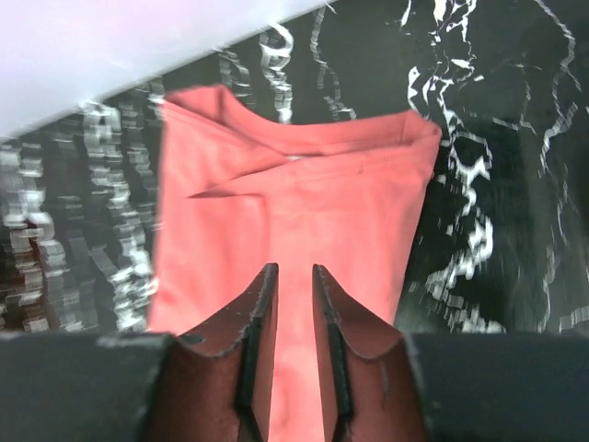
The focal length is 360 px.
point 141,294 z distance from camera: 389 millimetres
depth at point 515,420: 30 millimetres
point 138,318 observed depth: 394 millimetres
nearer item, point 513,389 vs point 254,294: point 513,389
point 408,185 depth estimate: 252 millimetres
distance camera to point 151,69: 343 millimetres
